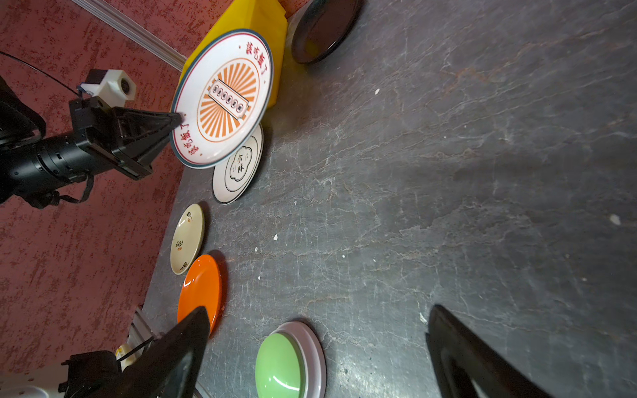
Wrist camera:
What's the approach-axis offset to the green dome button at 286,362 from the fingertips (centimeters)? approximately 7.1 centimeters
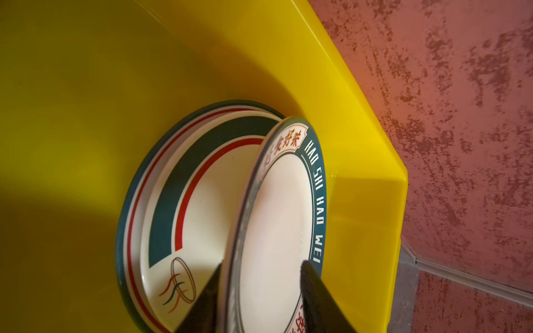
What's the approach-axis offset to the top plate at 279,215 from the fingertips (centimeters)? approximately 4.7 centimeters
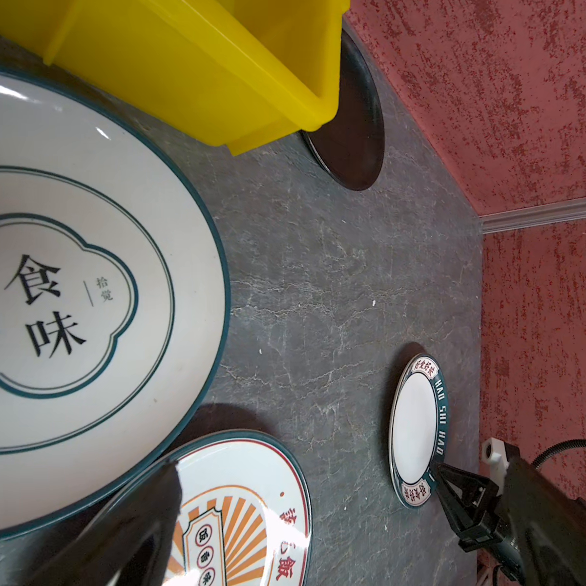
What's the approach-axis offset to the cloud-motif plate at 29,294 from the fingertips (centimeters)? approximately 7.2 centimeters
